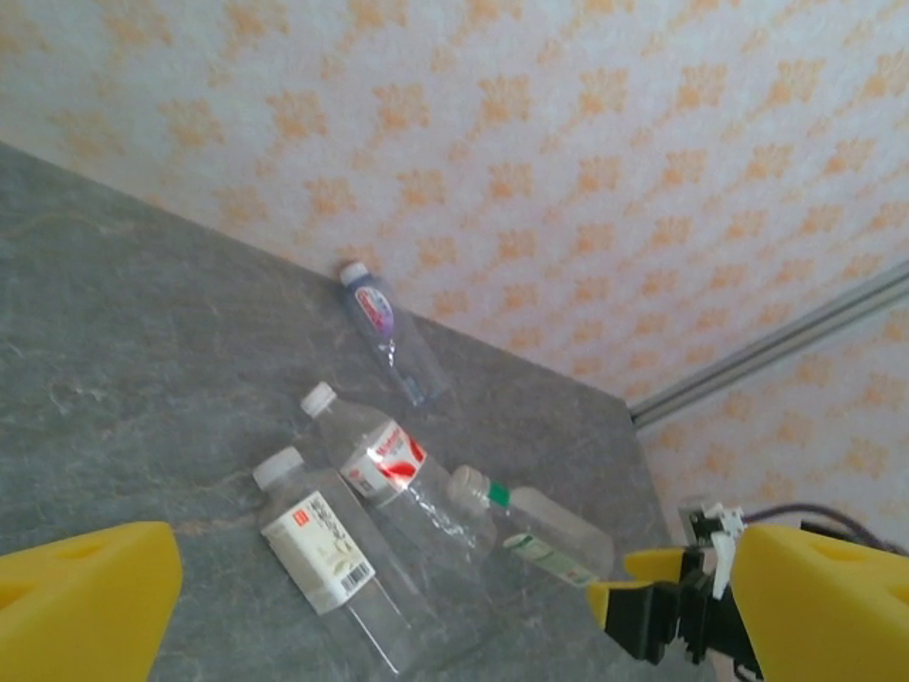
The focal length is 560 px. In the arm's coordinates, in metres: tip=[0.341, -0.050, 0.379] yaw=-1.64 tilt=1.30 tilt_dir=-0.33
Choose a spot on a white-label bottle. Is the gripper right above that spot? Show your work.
White-label bottle: at (330, 547)
Going straight down, the gripper lands: below the picture
Gap right in the picture ≈ 0.146 m
Gap up in the picture ≈ 0.138 m
Picture right, in the arm's axes = (cos(yaw), sin(yaw)) = (cos(-1.64), sin(-1.64)) = (-0.069, -0.998)
Picture up, in the arm's axes = (-sin(yaw), cos(yaw)) = (0.998, -0.069)
Move = gap right × picture right + gap up × picture up = 0.146 × (-0.069, -0.998) + 0.138 × (0.998, -0.069) = (0.128, -0.155) m
Target = tip + move = (0.341, -0.050) + (0.128, -0.155) = (0.469, -0.205) m
Distance to move = √(0.128² + (-0.155)²) = 0.201 m
Lined up (within 0.02 m)? 0.201 ≥ 0.02, so no
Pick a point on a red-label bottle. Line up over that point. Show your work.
Red-label bottle: at (377, 455)
Going straight down, the gripper lands: below the picture
Gap right in the picture ≈ 0.173 m
Gap up in the picture ≈ 0.227 m
Picture right, in the arm's axes = (cos(yaw), sin(yaw)) = (cos(-1.64), sin(-1.64)) = (-0.069, -0.998)
Picture up, in the arm's axes = (-sin(yaw), cos(yaw)) = (0.998, -0.069)
Move = gap right × picture right + gap up × picture up = 0.173 × (-0.069, -0.998) + 0.227 × (0.998, -0.069) = (0.215, -0.188) m
Target = tip + move = (0.341, -0.050) + (0.215, -0.188) = (0.556, -0.238) m
Distance to move = √(0.215² + (-0.188)²) = 0.286 m
Lined up already (within 0.02 m)? 0.286 ≥ 0.02, so no
